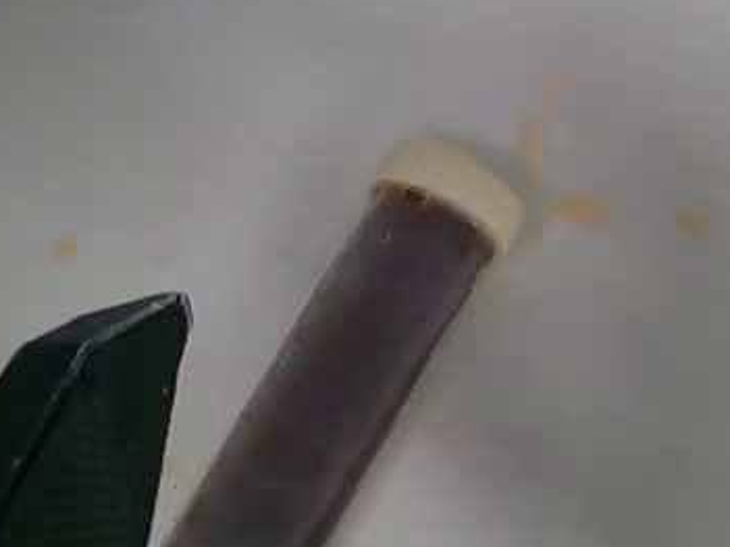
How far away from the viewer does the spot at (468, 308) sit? approx. 19.2 centimeters
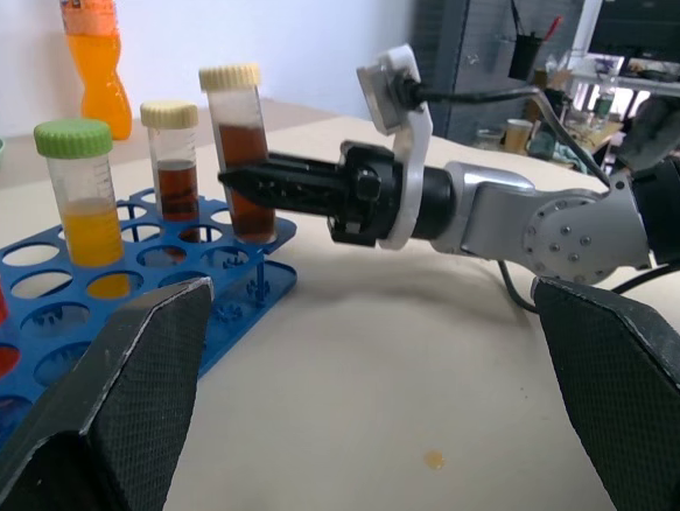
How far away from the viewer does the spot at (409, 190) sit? approx. 26.8 centimeters
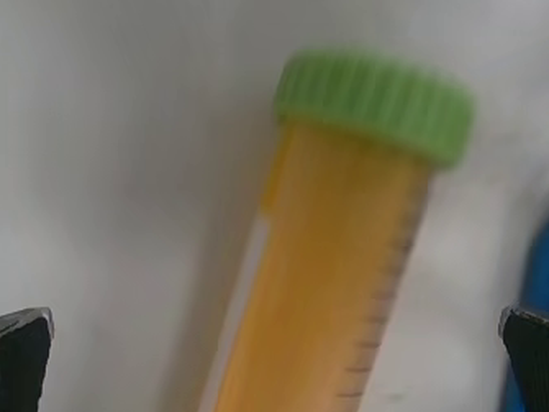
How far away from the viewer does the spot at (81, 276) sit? approx. 12.7 centimeters
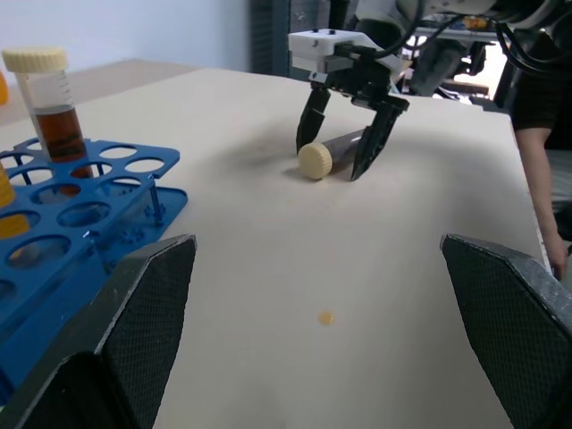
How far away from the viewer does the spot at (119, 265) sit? approx. 7.5 centimeters
